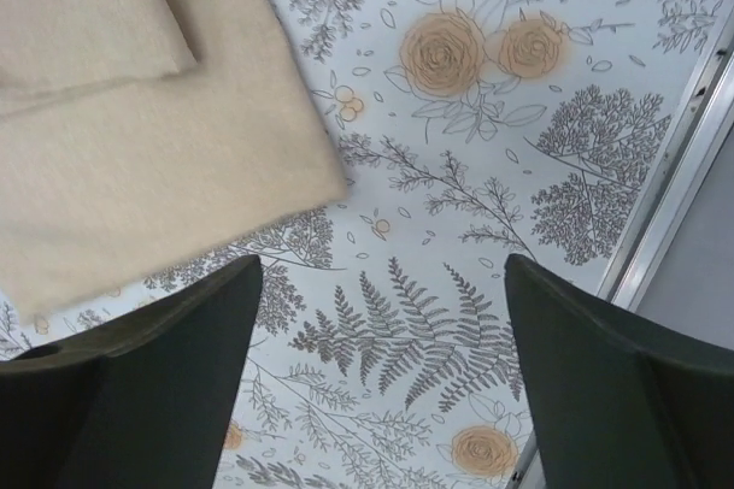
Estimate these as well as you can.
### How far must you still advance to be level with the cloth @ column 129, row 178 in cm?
Estimated 10.4 cm.

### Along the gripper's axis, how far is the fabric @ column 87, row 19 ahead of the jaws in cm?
Roughly 15.1 cm ahead of the tips.

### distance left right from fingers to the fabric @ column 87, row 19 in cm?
About 15.6 cm to the left, I think.

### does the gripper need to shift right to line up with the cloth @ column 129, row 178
no

